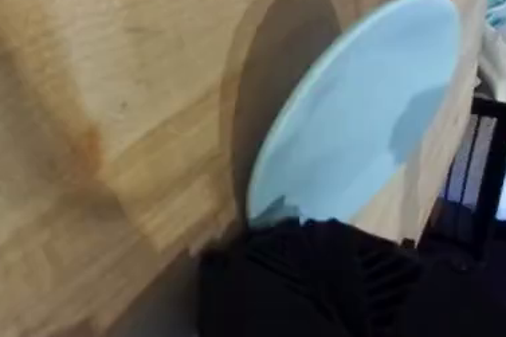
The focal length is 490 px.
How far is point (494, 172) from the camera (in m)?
1.212
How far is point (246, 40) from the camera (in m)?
0.161
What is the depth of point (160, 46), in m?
0.126
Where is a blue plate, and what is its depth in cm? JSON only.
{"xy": [355, 120], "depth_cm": 19.1}
